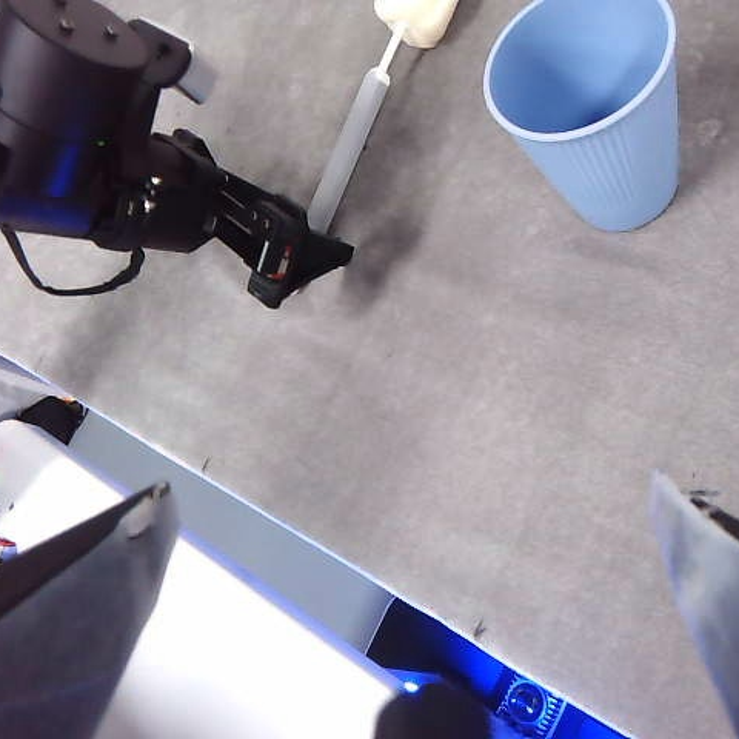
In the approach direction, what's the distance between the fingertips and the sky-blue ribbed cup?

26.7 centimetres.

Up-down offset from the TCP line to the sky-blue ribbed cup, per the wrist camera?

Up 8.5 centimetres.

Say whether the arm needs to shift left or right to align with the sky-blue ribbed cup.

Right.

